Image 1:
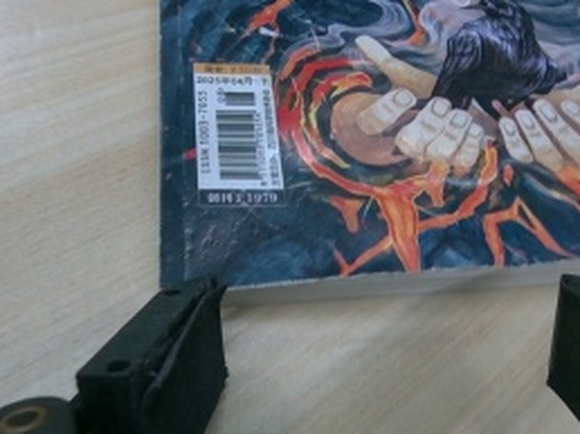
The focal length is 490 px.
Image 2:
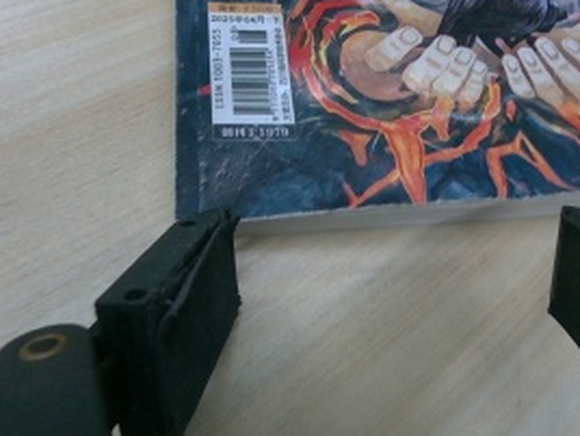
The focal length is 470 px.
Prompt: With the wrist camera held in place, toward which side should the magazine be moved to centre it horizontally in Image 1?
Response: Left.

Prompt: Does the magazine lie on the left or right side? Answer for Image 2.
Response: Right.

